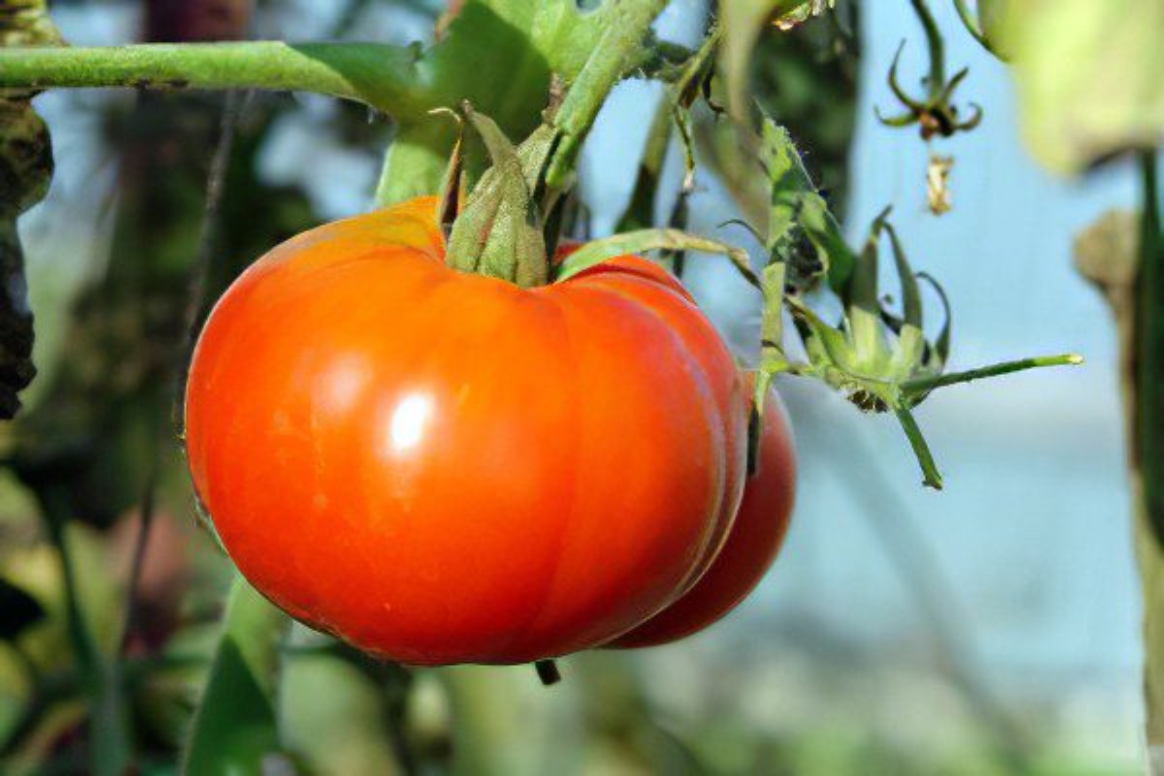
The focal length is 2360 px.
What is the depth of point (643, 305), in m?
0.347
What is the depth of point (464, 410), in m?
0.327
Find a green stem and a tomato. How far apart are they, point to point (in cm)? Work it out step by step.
Green stem: at (988, 371), depth ~ 34.3 cm
Tomato: at (462, 443), depth ~ 32.6 cm
Difference across the image ~ 7.6 cm
Depth difference = 34.3 - 32.6 = 1.7 cm
Straight-line distance = sqrt(difference across the image**2 + depth difference**2) = sqrt(7.6**2 + 1.7**2) = 7.8 cm
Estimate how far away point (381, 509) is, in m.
0.327
